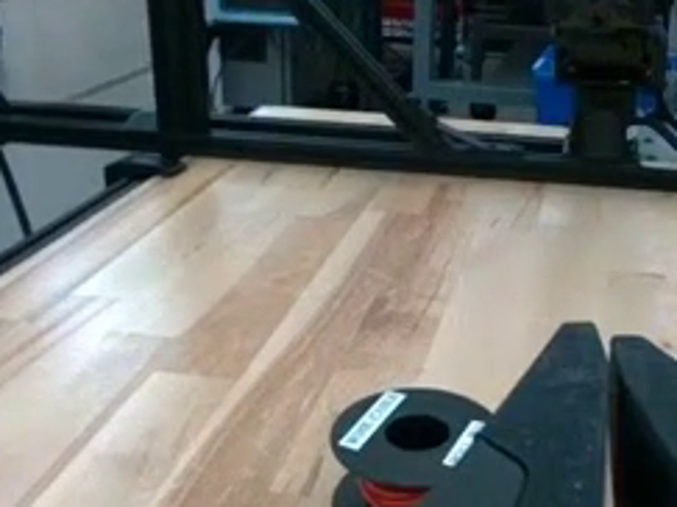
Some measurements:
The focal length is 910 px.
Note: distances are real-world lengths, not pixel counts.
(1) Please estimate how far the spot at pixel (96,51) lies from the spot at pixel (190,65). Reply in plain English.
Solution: A string stretched from the spot at pixel (96,51) to the spot at pixel (190,65) would measure 352.8 centimeters.
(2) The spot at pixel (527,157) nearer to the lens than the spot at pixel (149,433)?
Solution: no
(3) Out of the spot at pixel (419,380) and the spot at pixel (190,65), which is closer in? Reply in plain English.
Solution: Between the spot at pixel (419,380) and the spot at pixel (190,65), the one that comes first in depth is the spot at pixel (419,380).
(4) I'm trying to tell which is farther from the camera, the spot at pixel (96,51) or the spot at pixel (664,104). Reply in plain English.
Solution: Comparing the spot at pixel (664,104) and the spot at pixel (96,51), the more distant object is the spot at pixel (96,51).
